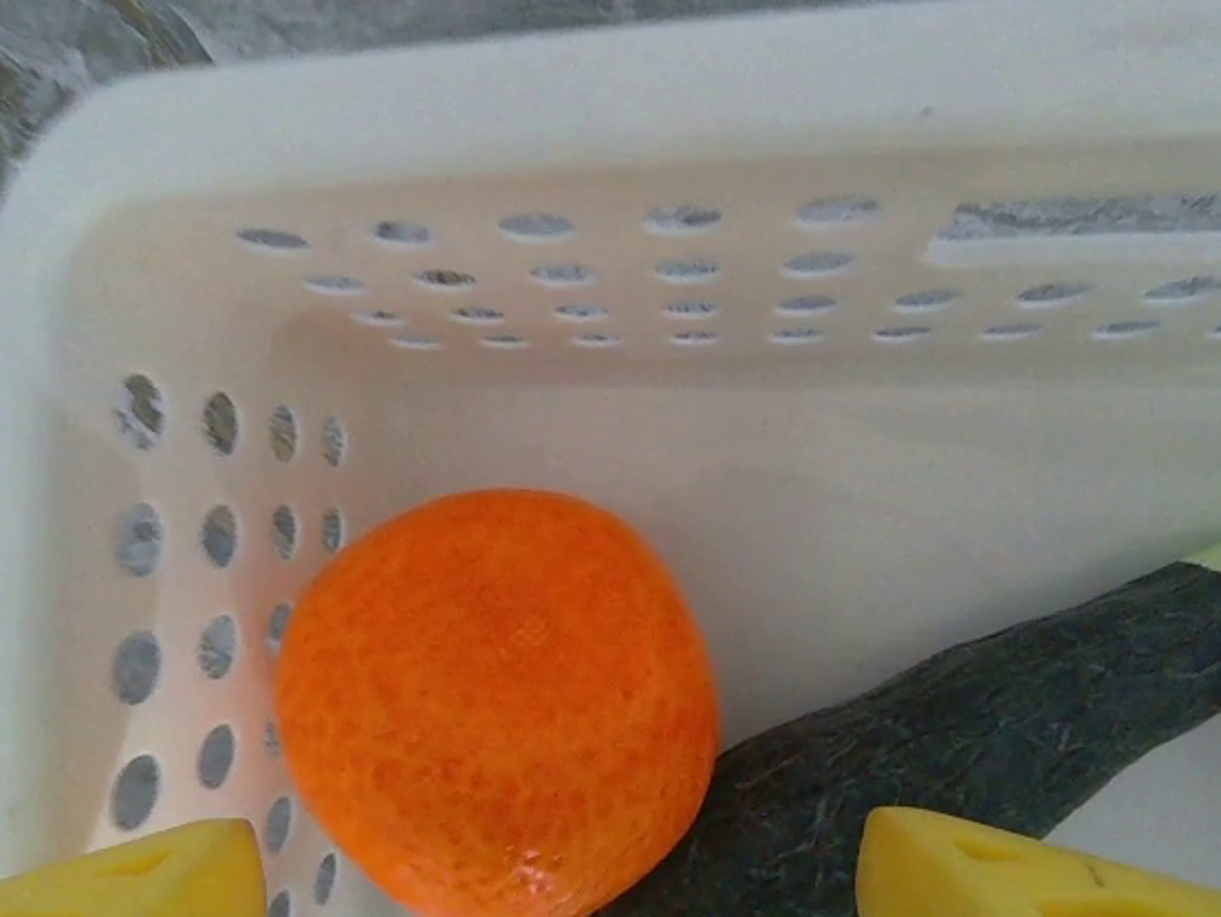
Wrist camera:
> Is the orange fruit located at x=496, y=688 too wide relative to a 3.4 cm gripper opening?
yep
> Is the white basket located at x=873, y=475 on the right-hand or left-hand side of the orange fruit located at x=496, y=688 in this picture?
right
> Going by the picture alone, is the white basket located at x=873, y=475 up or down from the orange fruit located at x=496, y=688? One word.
up
